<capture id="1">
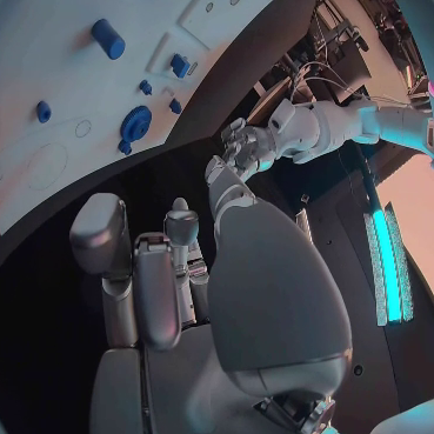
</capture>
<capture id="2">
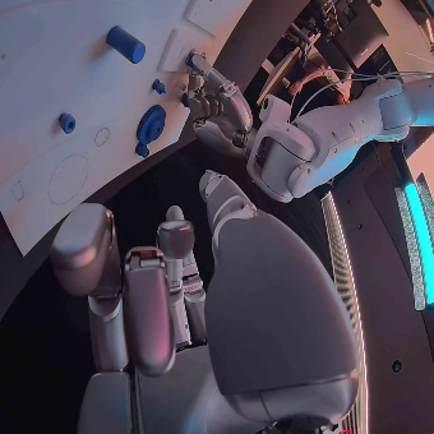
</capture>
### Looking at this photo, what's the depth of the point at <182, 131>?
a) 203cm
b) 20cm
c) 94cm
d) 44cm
d) 44cm

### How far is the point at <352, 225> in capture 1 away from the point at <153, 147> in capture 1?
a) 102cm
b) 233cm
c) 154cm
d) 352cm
b) 233cm

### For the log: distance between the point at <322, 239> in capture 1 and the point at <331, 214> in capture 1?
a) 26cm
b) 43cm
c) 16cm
b) 43cm

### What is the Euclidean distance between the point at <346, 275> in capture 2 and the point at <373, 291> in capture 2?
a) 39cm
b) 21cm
a) 39cm

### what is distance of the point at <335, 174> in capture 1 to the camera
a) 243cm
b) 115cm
a) 243cm

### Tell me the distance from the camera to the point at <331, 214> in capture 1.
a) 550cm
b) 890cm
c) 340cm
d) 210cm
d) 210cm

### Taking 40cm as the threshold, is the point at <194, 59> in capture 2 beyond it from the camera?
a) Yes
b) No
b) No

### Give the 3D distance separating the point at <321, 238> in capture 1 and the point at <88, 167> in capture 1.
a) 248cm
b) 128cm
a) 248cm

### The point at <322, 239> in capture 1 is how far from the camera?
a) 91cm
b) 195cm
b) 195cm

